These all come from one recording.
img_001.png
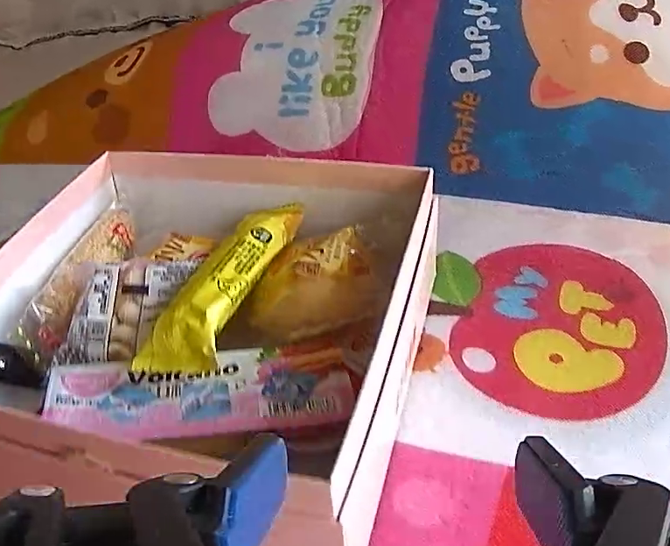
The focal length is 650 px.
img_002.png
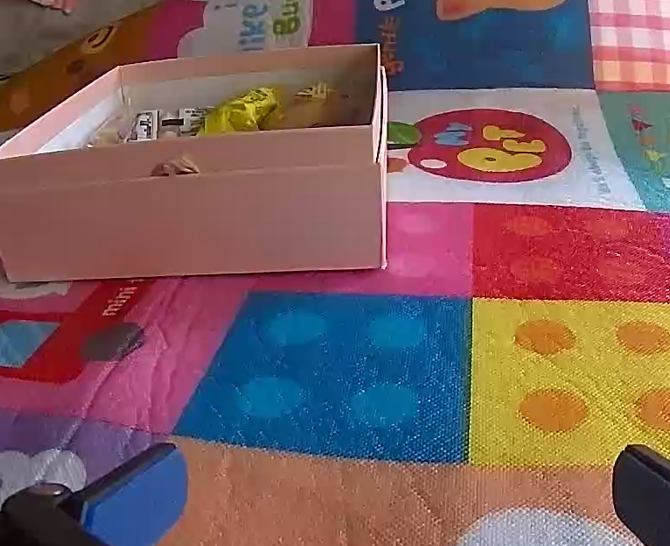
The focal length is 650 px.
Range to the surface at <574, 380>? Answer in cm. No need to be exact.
22
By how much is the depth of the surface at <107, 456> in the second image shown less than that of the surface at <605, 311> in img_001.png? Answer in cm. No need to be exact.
12
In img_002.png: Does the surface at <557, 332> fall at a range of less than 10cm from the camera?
No.
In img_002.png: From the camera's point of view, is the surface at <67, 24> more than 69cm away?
Yes.
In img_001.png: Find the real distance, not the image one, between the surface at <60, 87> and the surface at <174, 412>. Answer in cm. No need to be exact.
43
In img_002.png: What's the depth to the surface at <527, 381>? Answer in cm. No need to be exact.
23
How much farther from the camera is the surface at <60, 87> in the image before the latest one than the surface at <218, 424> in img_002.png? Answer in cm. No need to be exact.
33
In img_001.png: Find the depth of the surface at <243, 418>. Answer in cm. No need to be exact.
24
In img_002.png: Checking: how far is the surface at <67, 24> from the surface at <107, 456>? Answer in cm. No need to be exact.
128
